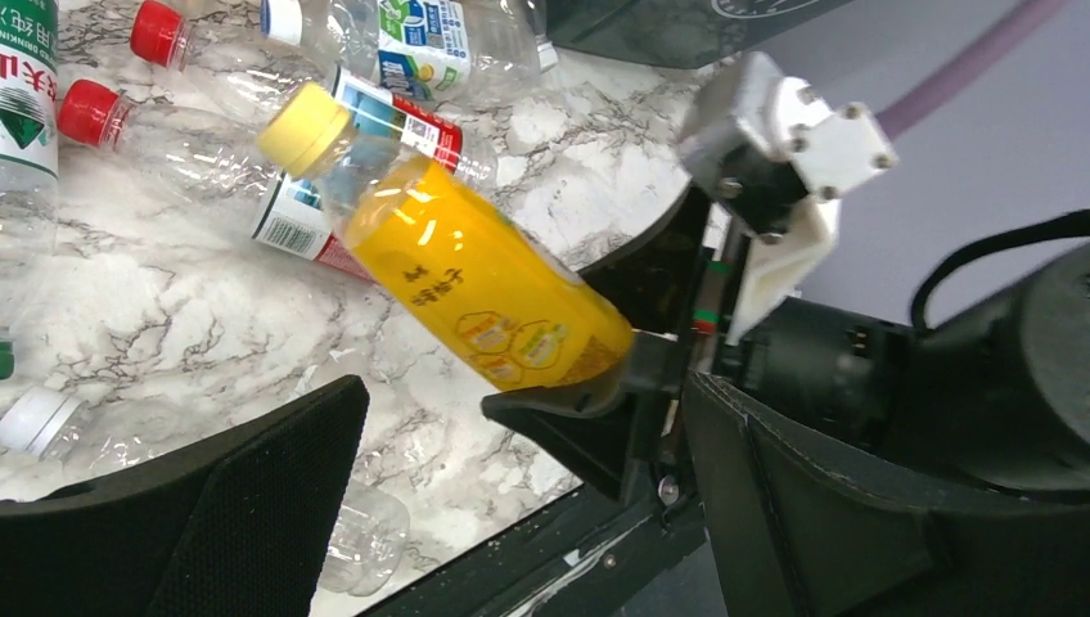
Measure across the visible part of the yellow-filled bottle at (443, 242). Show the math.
Physical span ≈ 5.1 cm
Edges: (397, 298), (481, 198)
Span in pixels = √((481 − 397)² + (298 − 198)²) = 131 px
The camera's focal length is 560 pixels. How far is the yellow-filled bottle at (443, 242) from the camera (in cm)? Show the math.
Depth = focal length × physical span ÷ span in pixels = 560 × 5.1 ÷ 131 = 21.8 cm
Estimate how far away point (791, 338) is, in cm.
19.9
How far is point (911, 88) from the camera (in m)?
0.649
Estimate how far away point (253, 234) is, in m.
0.330
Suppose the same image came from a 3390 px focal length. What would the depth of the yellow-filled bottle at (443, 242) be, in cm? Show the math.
Depth = focal length × physical span ÷ span in pixels = 3390 × 5.1 ÷ 131 = 132.0 cm
